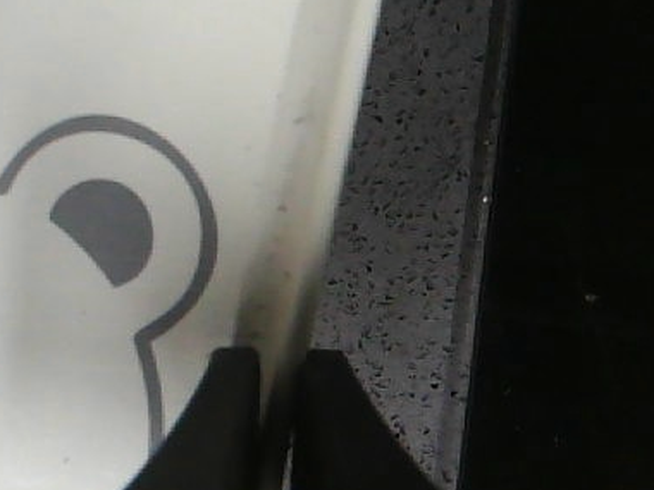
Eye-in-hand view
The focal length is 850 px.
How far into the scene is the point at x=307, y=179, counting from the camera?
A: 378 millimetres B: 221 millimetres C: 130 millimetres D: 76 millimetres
C: 130 millimetres
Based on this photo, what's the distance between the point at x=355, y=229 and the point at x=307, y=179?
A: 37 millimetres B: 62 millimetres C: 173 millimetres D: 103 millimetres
D: 103 millimetres
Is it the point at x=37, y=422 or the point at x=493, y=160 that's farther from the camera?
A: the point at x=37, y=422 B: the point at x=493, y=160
B: the point at x=493, y=160
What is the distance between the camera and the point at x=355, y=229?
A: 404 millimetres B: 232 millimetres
B: 232 millimetres
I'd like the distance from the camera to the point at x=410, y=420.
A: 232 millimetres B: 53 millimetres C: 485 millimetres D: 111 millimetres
A: 232 millimetres
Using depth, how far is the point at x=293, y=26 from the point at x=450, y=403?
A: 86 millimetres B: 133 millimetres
B: 133 millimetres
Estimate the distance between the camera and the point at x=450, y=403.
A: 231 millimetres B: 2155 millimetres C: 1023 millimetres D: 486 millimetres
A: 231 millimetres
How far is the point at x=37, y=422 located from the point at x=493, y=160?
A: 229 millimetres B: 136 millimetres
B: 136 millimetres
